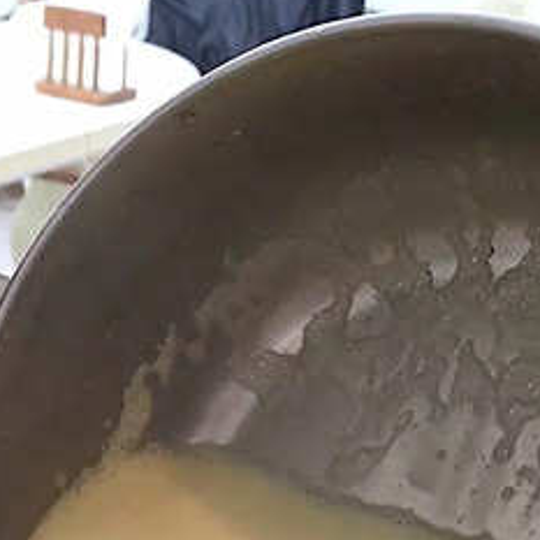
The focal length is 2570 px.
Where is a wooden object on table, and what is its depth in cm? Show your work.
Position in the image: (79, 56)
Edges: (56, 5), (100, 105)
Size in pixels = √((100 - 56)² + (105 - 5)²) = 109 px
True size ≈ 17.5 cm
Depth = focal length × true size / size in pixels = 2570 × 17.5 / 109 = 412.6 cm
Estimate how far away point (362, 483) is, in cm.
187.3
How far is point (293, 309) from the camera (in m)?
1.890
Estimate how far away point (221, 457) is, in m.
1.912
